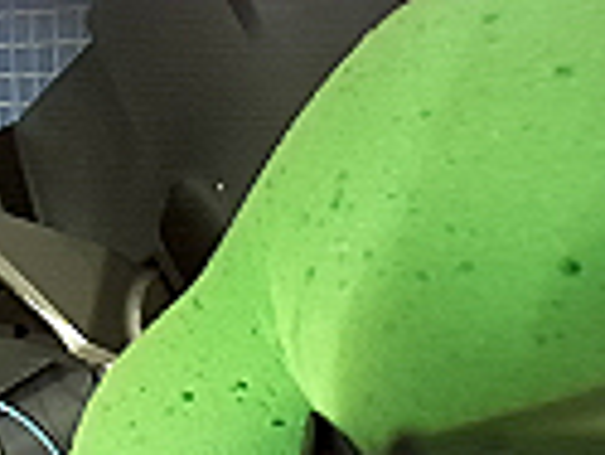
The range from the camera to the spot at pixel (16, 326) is 9.0in.
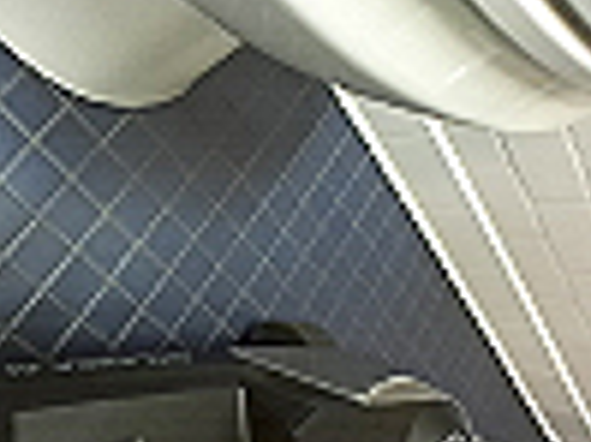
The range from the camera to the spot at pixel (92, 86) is 20.6in.
